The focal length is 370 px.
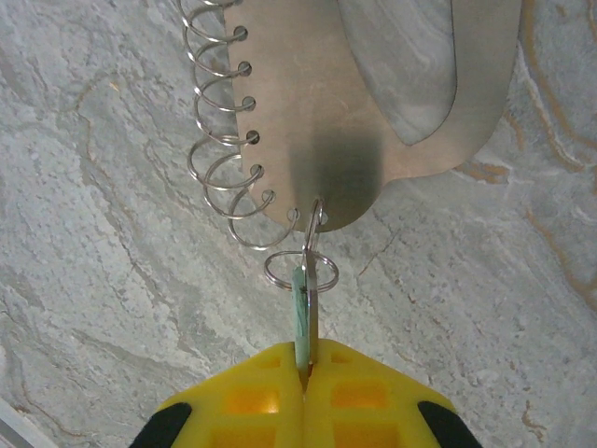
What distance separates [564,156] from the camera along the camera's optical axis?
0.10m

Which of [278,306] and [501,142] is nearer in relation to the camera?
[501,142]

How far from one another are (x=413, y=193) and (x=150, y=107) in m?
0.09

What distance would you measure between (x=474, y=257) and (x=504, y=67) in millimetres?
56

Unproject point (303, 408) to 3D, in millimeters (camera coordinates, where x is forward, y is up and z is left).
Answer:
(62, -32, -1)

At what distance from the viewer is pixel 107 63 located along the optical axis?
0.12m

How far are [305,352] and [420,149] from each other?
7.0cm

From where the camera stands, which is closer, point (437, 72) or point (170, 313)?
point (437, 72)

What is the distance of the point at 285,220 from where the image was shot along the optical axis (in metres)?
0.12

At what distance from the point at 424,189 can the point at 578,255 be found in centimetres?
5.0

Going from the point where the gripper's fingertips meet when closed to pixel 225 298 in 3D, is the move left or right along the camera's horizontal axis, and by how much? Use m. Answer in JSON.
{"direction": "left", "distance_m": 0.028}

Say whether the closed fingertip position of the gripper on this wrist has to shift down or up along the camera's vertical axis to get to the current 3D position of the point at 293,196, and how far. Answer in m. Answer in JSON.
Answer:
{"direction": "up", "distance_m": 0.045}

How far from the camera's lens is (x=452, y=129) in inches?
4.27

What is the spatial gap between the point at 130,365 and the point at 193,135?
0.09 metres

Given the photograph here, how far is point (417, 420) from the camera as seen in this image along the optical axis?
58 mm

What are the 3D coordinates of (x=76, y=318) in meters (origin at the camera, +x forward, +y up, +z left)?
(0.143, -0.037, 0.089)

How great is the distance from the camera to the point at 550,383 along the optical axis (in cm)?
11.8

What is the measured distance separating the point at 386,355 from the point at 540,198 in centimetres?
7.0

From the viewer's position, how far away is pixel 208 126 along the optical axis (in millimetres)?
120

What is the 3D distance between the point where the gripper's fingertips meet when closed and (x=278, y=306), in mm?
37

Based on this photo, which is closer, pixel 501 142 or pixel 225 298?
pixel 501 142

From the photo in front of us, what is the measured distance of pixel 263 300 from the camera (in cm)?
12.9

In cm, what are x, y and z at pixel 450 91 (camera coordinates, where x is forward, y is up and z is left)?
(10.7, 3.9, -4.4)

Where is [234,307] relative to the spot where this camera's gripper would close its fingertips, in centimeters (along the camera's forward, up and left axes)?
(3.8, 0.6, 2.4)

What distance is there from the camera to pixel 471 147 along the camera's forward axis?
109 mm
